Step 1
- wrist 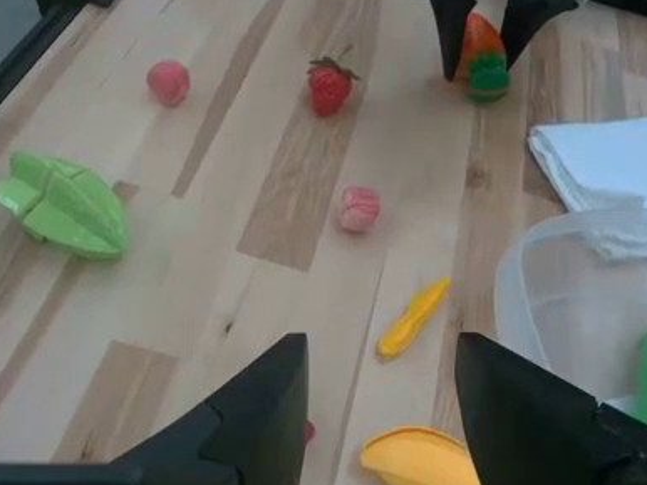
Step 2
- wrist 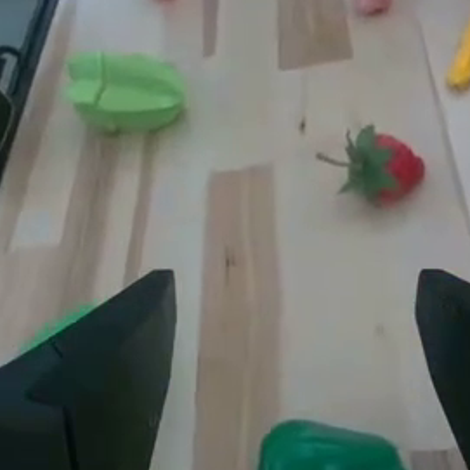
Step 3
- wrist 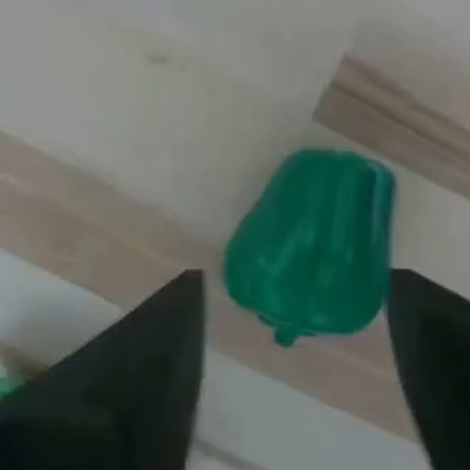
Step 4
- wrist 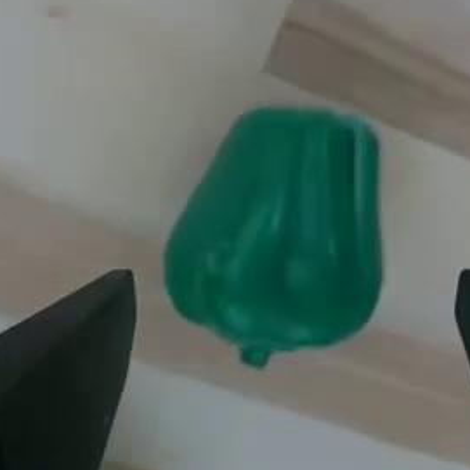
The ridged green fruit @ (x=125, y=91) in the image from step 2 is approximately 1.8 in in width.
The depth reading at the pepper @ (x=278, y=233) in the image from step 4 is 4.4 in.
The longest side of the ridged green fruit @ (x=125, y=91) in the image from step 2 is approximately 2.8 in.
